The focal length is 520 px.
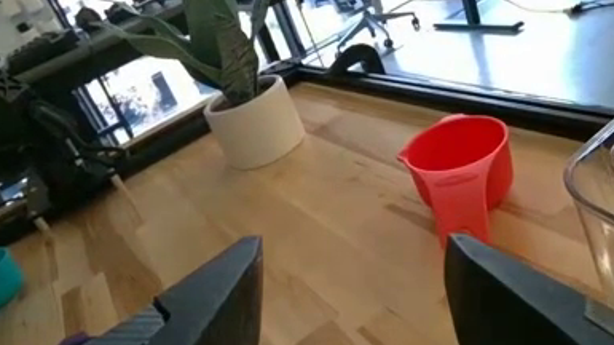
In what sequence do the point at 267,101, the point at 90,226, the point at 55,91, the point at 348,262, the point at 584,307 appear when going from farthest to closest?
the point at 55,91 > the point at 90,226 > the point at 267,101 > the point at 348,262 > the point at 584,307

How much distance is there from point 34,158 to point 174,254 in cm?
30.9

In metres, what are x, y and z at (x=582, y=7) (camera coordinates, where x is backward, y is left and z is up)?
(-2.903, -1.573, 0.941)

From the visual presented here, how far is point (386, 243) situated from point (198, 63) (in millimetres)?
284

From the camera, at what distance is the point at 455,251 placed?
100mm

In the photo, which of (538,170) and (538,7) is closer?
(538,170)

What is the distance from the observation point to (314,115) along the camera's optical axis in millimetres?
666

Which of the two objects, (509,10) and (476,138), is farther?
(509,10)

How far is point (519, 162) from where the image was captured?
0.410 meters

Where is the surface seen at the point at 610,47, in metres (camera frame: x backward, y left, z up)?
(-2.399, -1.427, 0.590)

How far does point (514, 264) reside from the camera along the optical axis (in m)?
0.089

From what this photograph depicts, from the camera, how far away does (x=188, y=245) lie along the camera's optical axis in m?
0.497

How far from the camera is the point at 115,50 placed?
108.8 centimetres

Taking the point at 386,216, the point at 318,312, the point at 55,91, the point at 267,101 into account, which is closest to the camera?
the point at 318,312

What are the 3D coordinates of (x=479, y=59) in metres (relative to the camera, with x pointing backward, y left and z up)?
(-2.828, -0.949, 0.619)

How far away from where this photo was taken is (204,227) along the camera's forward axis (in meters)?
0.513

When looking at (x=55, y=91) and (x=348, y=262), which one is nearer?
(x=348, y=262)

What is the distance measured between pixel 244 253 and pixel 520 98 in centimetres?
43.2

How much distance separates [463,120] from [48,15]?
308.1 cm

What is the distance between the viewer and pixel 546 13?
9.989ft

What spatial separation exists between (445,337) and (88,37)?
104.8 centimetres

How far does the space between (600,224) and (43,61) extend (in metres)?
1.125

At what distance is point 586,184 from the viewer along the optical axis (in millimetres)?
209
